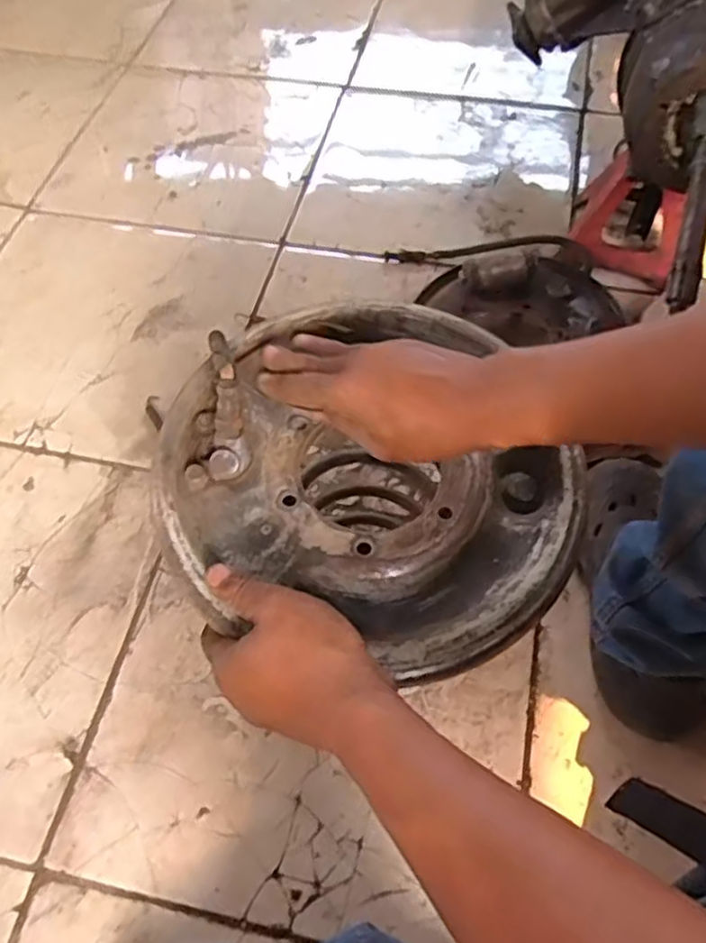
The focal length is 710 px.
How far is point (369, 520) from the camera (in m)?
0.43
